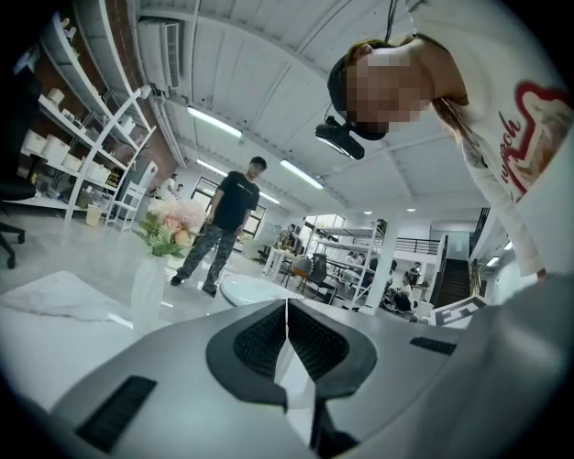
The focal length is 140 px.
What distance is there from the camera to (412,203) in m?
2.508

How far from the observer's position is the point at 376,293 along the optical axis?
8.350ft

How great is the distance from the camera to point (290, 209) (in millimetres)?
5901

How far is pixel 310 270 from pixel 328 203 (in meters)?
2.762

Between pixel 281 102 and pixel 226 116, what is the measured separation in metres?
1.376

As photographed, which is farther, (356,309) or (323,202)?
(323,202)

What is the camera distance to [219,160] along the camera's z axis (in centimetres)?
413.2

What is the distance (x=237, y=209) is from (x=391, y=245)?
3195 mm

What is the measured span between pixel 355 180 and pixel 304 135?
5.369ft

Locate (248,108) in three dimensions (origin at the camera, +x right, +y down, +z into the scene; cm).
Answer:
(-74.8, -230.2, 207.9)

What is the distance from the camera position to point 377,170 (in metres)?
2.452

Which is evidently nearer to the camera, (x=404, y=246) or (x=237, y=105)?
(x=237, y=105)

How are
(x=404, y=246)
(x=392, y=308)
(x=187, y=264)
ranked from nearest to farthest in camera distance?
(x=187, y=264), (x=392, y=308), (x=404, y=246)

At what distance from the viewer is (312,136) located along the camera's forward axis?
2.328 meters

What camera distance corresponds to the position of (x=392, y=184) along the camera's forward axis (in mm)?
2577

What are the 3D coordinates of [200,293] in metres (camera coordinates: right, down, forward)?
(-1.115, 0.829, 1.527)

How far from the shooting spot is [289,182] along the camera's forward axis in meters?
4.399

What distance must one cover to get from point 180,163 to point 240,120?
158.24 inches

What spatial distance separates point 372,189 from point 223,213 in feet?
11.051

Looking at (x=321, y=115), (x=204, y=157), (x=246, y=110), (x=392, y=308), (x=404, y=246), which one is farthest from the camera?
(x=404, y=246)

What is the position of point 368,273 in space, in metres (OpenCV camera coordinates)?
(2.026, 1.109, 3.089)

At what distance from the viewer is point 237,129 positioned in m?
2.255

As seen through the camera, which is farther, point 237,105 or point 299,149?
point 299,149
